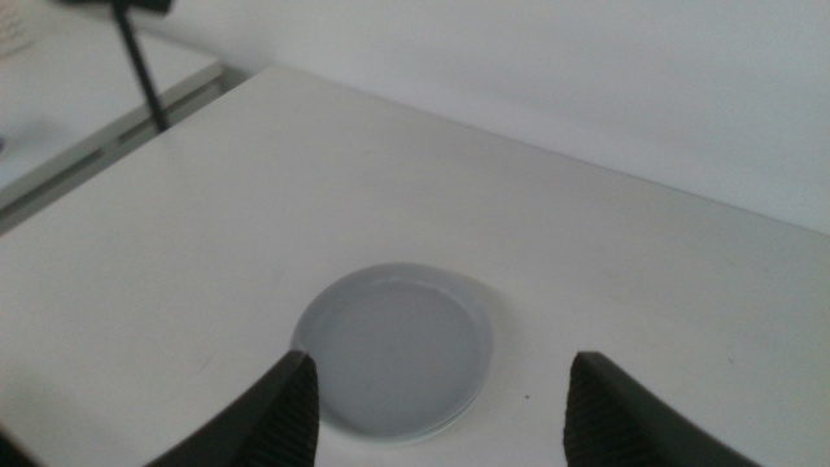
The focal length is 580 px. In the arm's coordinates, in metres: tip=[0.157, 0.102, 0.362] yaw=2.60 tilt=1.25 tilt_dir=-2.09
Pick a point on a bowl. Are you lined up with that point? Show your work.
Bowl: pixel (394, 349)
Spot straight below the gripper: below the picture
Gap right in the picture: about -0.053 m
Gap up in the picture: about 0.286 m
Picture right, in the arm's axes = (cos(yaw), sin(yaw)) = (cos(2.60), sin(2.60)) = (-0.857, 0.516)
Picture up, in the arm's axes = (-sin(yaw), cos(yaw)) = (-0.516, -0.857)
Move = gap right * picture right + gap up * picture up = -0.053 * (-0.857, 0.516) + 0.286 * (-0.516, -0.857) = (-0.102, -0.272) m
New position = tip + move = (0.157, 0.102) + (-0.102, -0.272) = (0.055, -0.170) m
Distance to move = sqrt((-0.102)^2 + (-0.272)^2) = 0.290 m
Lined up (within 0.02 m)? 0.290 >= 0.02, so no
